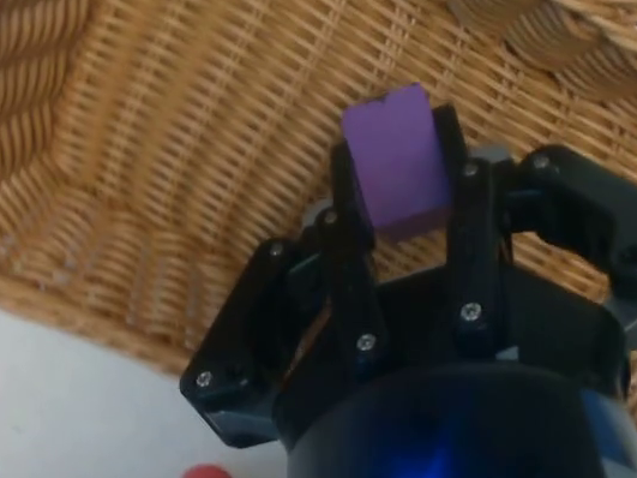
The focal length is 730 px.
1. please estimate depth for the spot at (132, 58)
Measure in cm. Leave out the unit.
27.7
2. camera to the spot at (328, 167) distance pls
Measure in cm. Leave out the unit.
29.7
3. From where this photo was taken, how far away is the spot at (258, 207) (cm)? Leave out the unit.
30.3
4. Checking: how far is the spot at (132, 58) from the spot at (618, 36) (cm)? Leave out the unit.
16.9
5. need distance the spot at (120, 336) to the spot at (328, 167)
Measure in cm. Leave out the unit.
10.5
